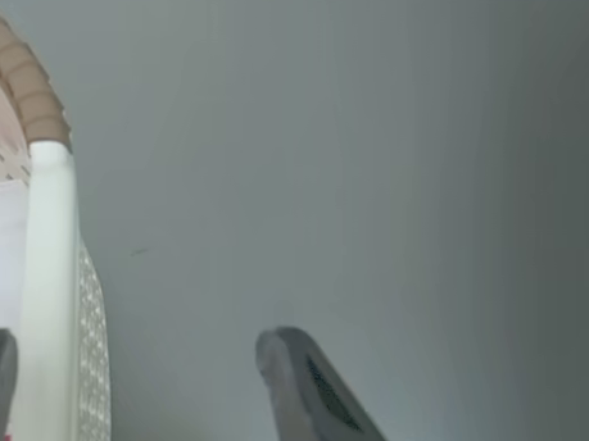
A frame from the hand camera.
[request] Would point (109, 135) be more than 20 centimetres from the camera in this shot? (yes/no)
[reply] Yes.
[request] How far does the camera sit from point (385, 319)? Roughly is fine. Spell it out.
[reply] Twenty-eight centimetres.
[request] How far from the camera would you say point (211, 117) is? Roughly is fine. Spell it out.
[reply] Thirty centimetres.
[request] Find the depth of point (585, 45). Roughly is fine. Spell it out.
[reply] Thirty-one centimetres.
